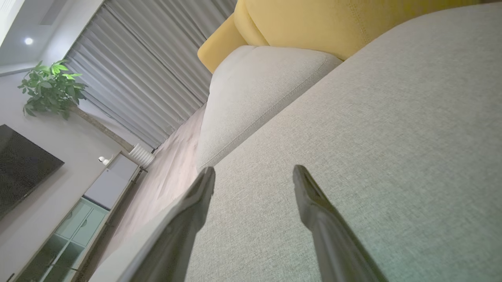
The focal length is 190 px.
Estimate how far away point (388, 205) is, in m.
0.14
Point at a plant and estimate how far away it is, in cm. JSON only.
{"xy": [51, 88], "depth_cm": 241.8}
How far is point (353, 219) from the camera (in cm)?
15.4
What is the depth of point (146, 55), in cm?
315.0
